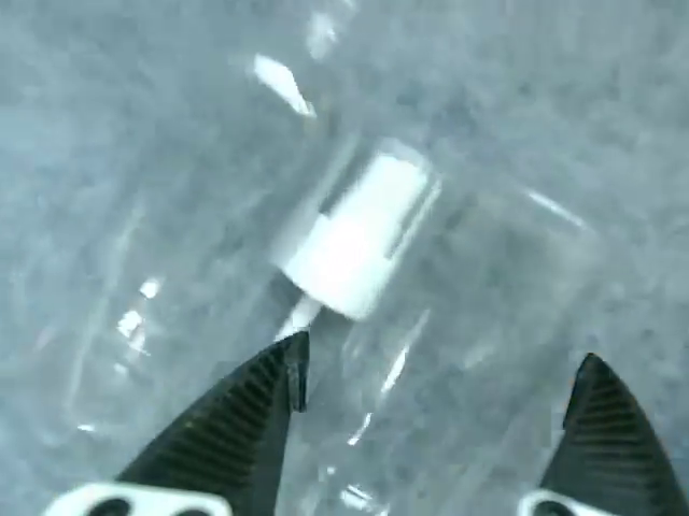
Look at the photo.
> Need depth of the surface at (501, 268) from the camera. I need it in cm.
13
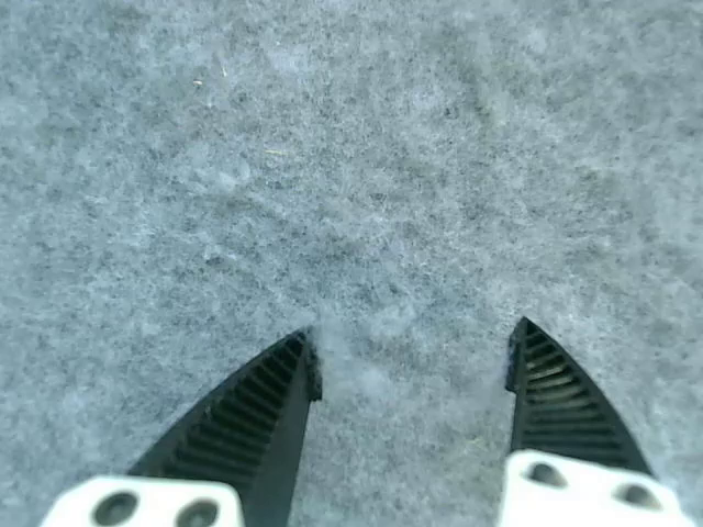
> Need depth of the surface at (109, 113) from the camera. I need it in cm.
13
